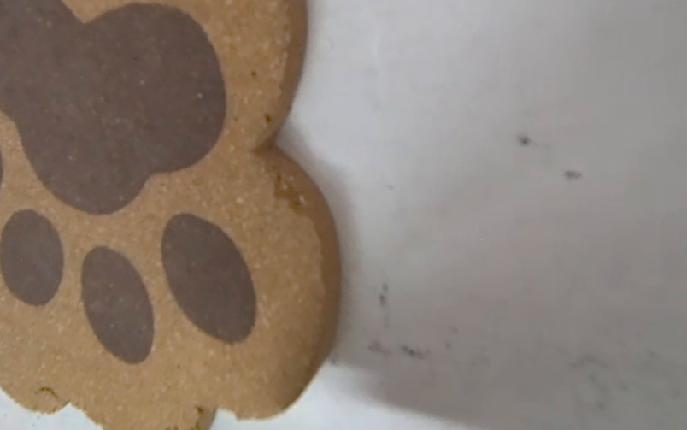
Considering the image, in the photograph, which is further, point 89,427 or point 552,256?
point 89,427

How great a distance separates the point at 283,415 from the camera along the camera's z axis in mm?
121

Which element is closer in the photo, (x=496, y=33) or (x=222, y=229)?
(x=496, y=33)

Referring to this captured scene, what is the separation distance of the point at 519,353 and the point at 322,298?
0.106ft

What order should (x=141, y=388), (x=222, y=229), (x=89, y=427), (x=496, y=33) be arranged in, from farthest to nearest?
(x=89, y=427)
(x=141, y=388)
(x=222, y=229)
(x=496, y=33)

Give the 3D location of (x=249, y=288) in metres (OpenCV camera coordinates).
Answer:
(-0.018, 0.012, 0.106)

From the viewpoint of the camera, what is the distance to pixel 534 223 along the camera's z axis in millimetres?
90

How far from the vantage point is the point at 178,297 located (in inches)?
4.50

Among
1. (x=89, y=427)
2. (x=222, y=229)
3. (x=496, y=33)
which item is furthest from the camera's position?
(x=89, y=427)

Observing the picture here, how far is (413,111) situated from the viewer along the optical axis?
92 mm

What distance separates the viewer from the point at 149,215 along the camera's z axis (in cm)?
11.1

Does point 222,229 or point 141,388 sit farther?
point 141,388

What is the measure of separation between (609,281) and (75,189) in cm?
10.0

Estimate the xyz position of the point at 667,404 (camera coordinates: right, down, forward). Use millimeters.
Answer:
(45, 25, 91)

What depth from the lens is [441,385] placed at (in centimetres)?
10.4

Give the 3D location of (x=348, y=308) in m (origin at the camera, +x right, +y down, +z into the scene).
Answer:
(0.000, 0.015, 0.107)

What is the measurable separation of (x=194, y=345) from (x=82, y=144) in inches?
1.77

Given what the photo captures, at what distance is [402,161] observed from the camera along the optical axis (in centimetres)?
9.5

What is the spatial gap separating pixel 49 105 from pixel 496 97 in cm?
8.9

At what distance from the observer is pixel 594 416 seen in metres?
0.10

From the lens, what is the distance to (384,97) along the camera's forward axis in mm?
93

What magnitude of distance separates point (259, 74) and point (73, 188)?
5.3 cm
